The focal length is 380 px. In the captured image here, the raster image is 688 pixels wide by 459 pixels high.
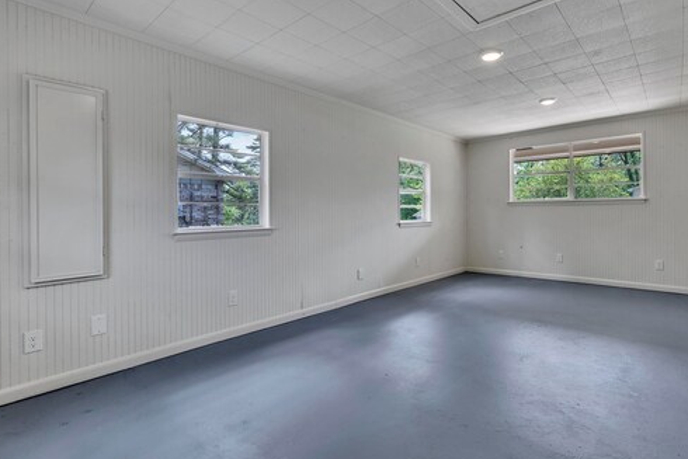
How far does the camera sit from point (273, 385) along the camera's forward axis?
9.14 feet

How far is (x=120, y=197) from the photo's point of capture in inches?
123

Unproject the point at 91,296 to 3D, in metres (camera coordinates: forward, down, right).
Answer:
(3.02, 0.48, -1.82)

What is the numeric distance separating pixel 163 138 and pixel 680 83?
5400mm

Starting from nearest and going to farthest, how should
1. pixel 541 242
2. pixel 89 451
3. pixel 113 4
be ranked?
pixel 89 451
pixel 113 4
pixel 541 242

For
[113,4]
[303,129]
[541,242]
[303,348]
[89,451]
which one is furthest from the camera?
[541,242]

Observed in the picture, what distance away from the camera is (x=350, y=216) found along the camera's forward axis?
16.4ft

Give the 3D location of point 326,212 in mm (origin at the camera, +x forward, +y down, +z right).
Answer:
(4677, -220, -187)

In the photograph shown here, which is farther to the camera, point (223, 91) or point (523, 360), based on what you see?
point (223, 91)

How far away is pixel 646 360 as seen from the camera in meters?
2.88

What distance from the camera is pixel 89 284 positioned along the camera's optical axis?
3.01 m

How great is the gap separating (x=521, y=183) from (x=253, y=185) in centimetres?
491

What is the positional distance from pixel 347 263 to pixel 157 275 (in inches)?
89.5

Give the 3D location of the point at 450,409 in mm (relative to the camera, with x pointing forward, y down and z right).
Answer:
(2331, 1093, 663)

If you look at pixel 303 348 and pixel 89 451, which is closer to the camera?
pixel 89 451

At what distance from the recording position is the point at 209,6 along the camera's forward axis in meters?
2.65

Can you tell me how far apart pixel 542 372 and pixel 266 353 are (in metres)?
2.24

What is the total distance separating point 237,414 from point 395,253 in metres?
3.67

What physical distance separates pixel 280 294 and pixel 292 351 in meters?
0.93

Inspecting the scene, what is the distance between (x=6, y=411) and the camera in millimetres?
2635

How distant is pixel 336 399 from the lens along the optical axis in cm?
254

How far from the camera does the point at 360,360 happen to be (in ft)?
10.3

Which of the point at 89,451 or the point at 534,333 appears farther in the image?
the point at 534,333
